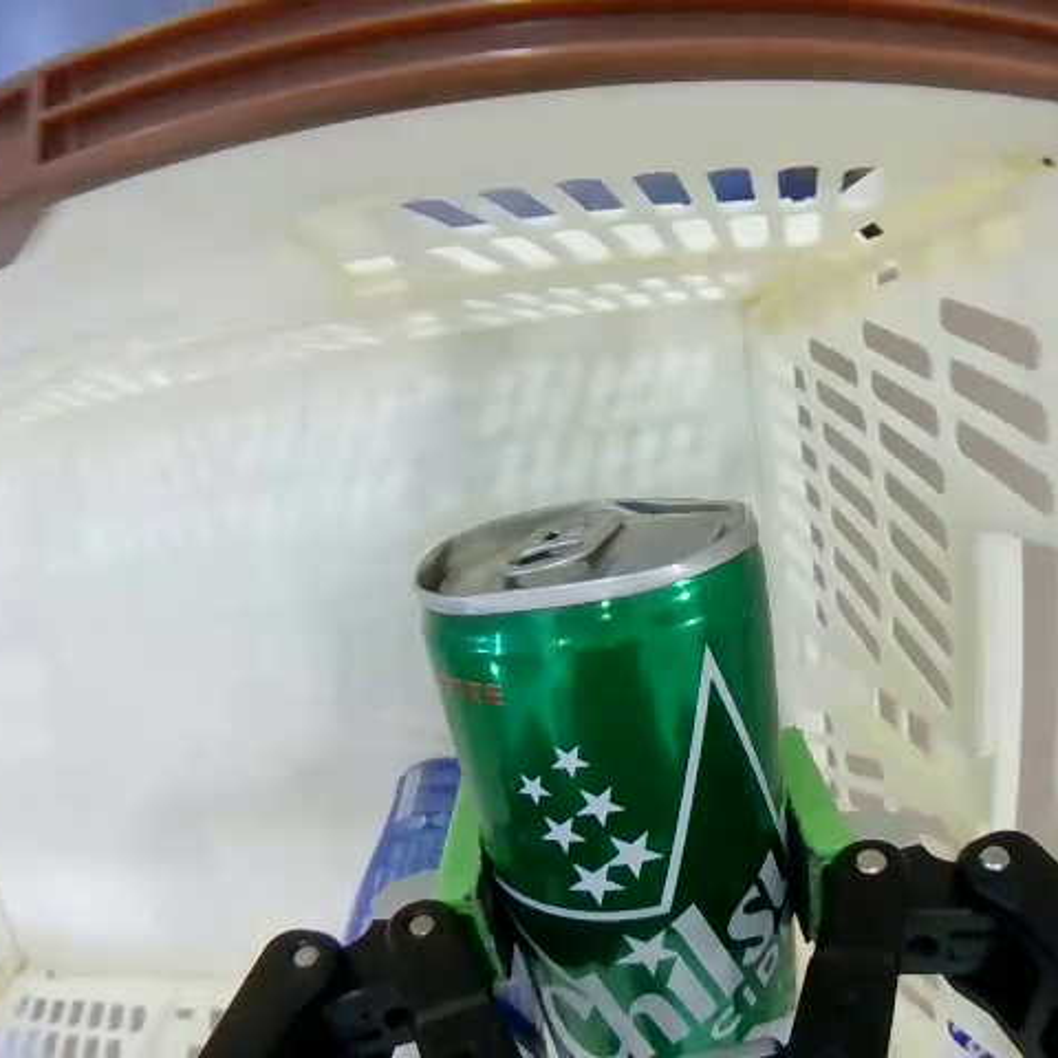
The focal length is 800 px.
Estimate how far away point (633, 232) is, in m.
0.141
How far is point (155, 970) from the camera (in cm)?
27.6
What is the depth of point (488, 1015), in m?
0.082
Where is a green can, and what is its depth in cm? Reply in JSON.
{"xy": [598, 640], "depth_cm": 9.6}
